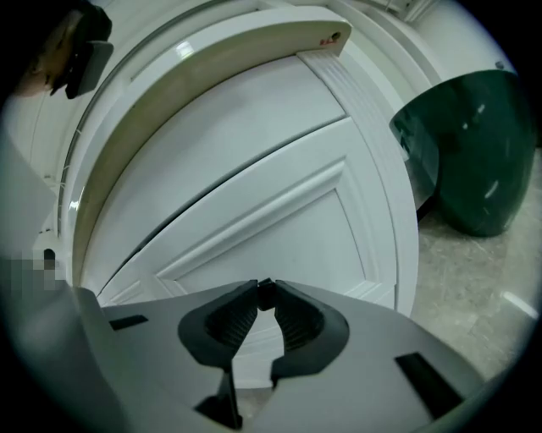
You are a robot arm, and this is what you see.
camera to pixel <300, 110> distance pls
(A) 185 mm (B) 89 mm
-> (B) 89 mm
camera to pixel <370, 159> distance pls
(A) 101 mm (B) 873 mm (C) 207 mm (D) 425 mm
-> (A) 101 mm
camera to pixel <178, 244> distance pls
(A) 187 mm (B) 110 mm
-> (B) 110 mm
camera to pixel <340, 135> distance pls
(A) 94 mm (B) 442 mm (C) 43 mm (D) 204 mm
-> (A) 94 mm
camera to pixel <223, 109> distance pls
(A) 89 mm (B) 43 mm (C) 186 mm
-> (A) 89 mm
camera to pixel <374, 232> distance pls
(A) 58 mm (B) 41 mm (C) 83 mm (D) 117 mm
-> (D) 117 mm
